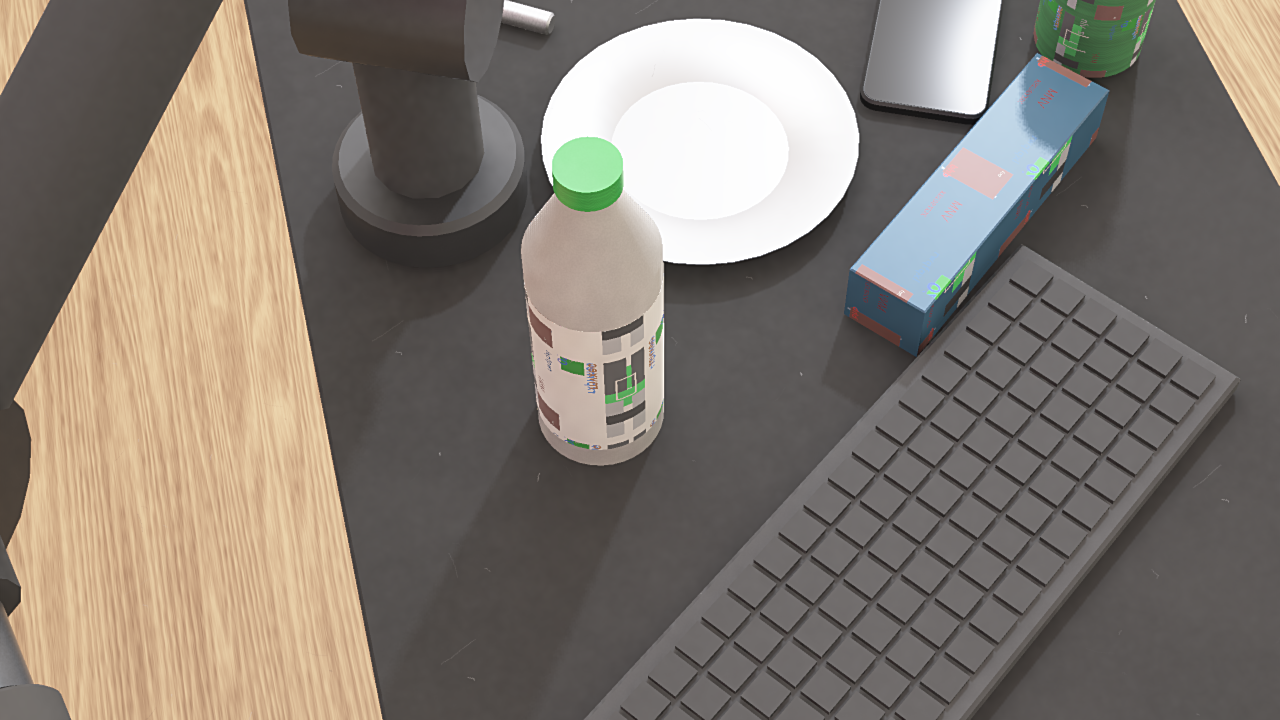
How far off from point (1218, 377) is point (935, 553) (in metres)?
0.177

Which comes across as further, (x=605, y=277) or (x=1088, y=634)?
(x=1088, y=634)

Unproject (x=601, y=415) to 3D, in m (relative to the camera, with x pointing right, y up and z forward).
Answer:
(-0.018, -0.026, 0.923)

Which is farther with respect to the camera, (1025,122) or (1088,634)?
(1025,122)

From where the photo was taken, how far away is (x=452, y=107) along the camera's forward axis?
962mm

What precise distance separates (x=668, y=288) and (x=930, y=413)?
155 millimetres

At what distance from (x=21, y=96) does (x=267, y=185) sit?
1.234 metres

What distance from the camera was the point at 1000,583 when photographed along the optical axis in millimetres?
908

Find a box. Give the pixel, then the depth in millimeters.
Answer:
(974, 204), 996 millimeters

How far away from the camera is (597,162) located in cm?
81.7

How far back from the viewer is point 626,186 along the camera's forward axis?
1051 millimetres

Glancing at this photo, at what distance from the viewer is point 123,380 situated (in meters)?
1.856

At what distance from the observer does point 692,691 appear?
0.877 metres

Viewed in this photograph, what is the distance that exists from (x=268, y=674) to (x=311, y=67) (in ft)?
2.423

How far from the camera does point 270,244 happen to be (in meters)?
1.943

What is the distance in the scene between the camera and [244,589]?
1734 millimetres

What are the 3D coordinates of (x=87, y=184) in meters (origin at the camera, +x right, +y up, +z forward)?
(-0.215, 0.068, 0.767)

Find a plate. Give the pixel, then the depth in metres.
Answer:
[713,133], 1.071 metres
